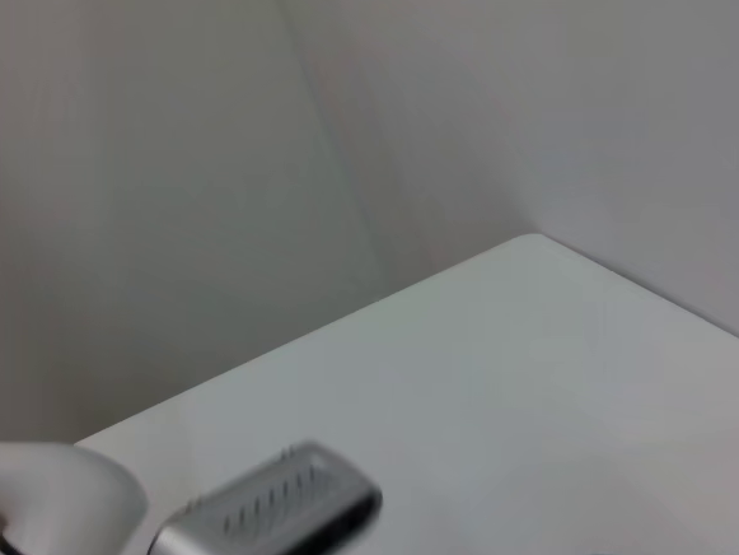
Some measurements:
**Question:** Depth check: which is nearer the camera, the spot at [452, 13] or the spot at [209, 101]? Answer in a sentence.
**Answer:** Of the spot at [452, 13] and the spot at [209, 101], the lower depth value goes to the spot at [452, 13].

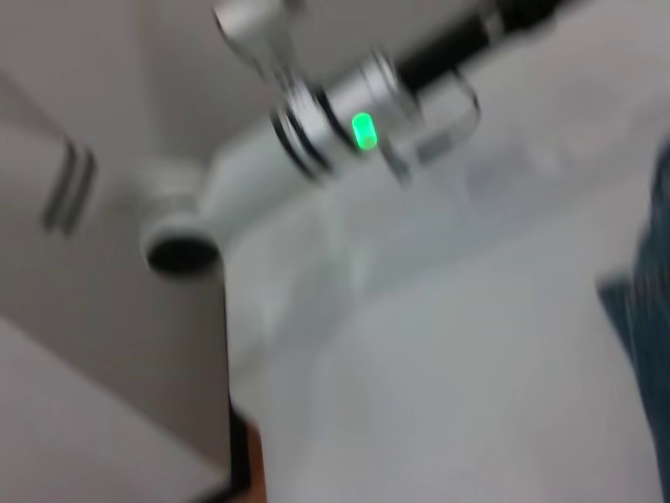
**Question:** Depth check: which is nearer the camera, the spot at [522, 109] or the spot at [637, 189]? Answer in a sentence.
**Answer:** Of the spot at [522, 109] and the spot at [637, 189], the lower depth value goes to the spot at [637, 189].

